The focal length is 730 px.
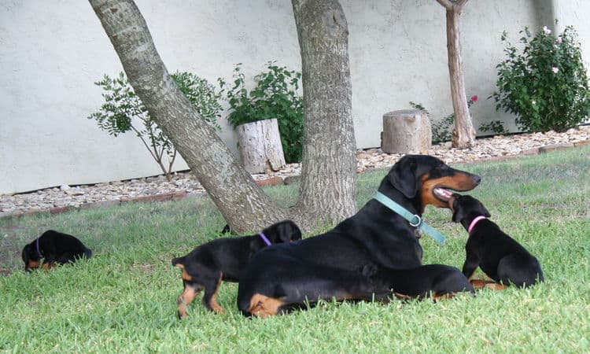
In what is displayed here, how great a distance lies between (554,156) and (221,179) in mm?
6088

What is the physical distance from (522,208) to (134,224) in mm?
4211

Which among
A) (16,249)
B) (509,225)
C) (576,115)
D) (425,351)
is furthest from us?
(576,115)

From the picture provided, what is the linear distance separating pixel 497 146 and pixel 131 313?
947 centimetres

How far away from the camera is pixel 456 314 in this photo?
150 inches

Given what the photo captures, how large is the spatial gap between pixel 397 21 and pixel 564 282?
10.7 m

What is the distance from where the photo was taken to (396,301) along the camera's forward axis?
13.9 ft

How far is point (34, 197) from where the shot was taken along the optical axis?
1141 cm

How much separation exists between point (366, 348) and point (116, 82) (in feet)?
30.3

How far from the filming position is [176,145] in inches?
252

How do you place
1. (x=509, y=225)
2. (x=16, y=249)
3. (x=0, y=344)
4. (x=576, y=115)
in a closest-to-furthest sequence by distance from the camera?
(x=0, y=344) → (x=509, y=225) → (x=16, y=249) → (x=576, y=115)

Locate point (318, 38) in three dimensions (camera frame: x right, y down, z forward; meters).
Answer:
(0.22, -1.28, 6.75)

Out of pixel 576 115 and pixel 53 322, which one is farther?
pixel 576 115

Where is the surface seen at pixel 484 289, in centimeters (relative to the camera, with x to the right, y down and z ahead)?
(112, 67, 433)

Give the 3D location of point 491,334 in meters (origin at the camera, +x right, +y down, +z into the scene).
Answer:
(0.94, 0.76, 3.50)

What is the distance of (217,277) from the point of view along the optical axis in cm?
468

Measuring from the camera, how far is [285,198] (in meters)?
9.09

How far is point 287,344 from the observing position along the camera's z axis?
3.58 m

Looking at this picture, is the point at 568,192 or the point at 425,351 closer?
the point at 425,351

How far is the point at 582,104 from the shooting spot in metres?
13.8

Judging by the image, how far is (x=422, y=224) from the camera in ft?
15.6

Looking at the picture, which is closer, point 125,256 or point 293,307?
point 293,307

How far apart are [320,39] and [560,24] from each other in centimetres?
954
